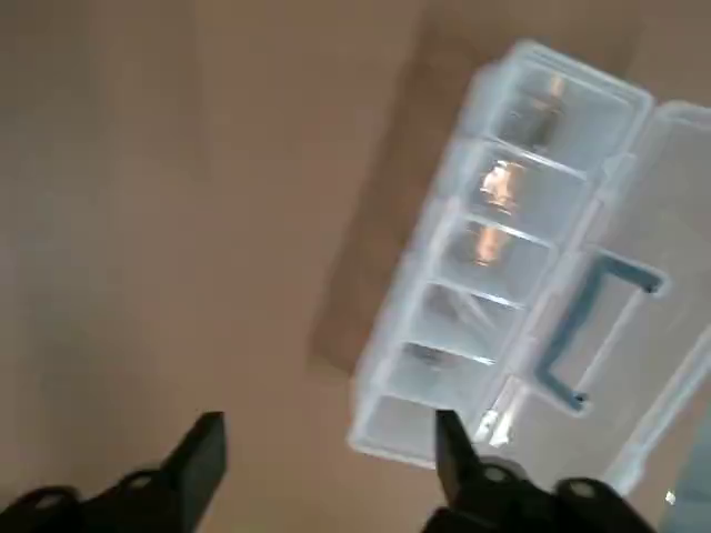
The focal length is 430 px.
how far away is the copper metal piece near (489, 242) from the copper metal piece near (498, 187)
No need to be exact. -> 54 mm
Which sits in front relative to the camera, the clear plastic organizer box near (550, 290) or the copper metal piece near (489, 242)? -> The clear plastic organizer box
